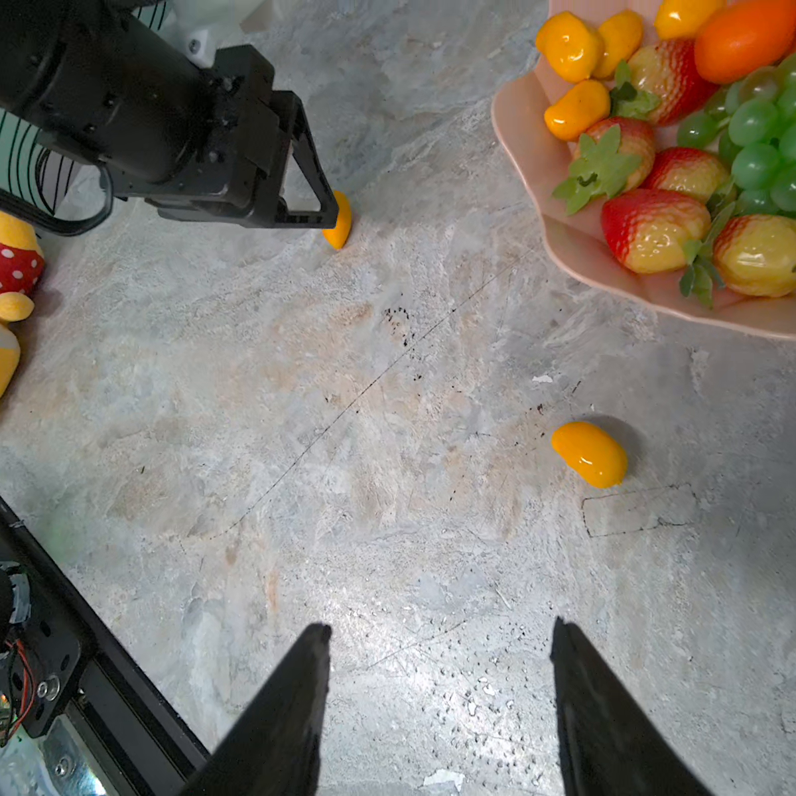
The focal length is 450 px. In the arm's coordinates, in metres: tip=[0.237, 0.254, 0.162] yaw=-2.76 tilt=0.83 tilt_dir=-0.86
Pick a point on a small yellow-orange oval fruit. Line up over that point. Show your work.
Small yellow-orange oval fruit: at (585, 446)
Spot straight below the gripper: (533, 590)
Error right in the image ≈ 0.033 m
Error up in the image ≈ 0.066 m
Image right, in the arm's axes = (cos(yaw), sin(yaw)) = (cos(-2.76), sin(-2.76)) = (-0.928, -0.372)
Image up, in the arm's axes = (-sin(yaw), cos(yaw)) = (0.372, -0.928)
Move = error right · image right + error up · image up = 0.033 · (-0.928, -0.372) + 0.066 · (0.372, -0.928) = (-0.006, -0.074) m
New position = tip + move = (0.237, 0.254) + (-0.006, -0.074) = (0.231, 0.180) m
Length of the move = √((-0.006)² + (-0.074)²) = 0.074 m
Lined up already (within 0.02 m)? 0.074 ≥ 0.02, so no
